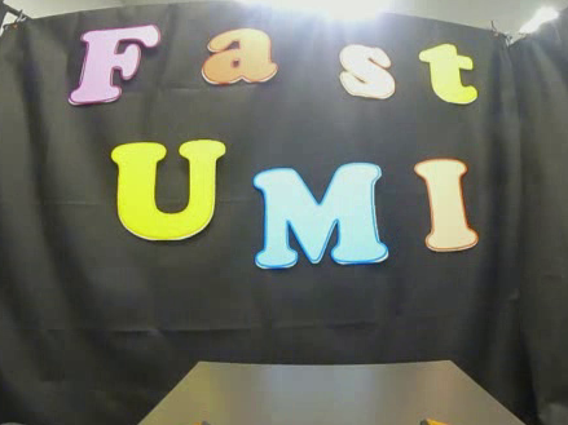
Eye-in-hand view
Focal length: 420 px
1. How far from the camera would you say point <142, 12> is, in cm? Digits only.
125
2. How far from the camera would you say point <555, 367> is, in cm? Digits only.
83
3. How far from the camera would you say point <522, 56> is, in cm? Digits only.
111
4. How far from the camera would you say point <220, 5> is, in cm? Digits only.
128
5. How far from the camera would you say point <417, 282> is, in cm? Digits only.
107
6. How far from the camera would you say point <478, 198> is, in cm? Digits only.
110
